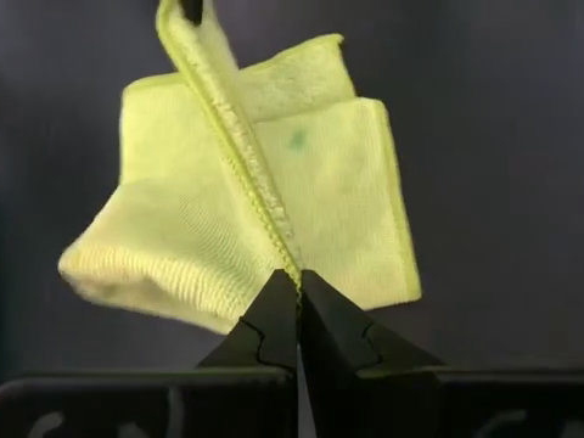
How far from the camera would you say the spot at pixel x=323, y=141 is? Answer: 21.6 centimetres
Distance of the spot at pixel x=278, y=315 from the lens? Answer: 7.7 centimetres
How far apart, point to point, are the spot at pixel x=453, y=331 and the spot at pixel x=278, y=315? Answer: 13.4 centimetres
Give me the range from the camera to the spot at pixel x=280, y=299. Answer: 8.5 centimetres
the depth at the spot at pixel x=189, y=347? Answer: 19.7 centimetres
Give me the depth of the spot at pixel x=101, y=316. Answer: 20.8 centimetres
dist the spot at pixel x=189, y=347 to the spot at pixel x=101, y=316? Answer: 5.4 centimetres
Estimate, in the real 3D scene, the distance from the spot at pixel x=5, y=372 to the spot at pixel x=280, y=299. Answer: 20.9 centimetres
